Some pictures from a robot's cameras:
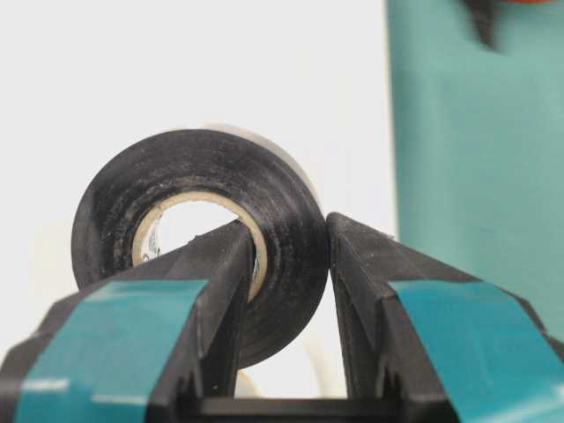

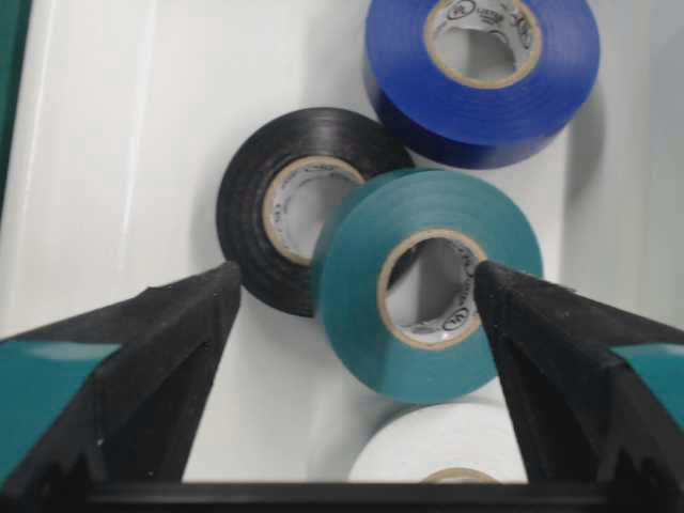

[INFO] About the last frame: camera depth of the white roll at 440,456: 20.6 cm
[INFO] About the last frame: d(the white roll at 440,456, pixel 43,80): 18.8 cm
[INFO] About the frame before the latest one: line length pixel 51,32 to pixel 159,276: 19.4 cm
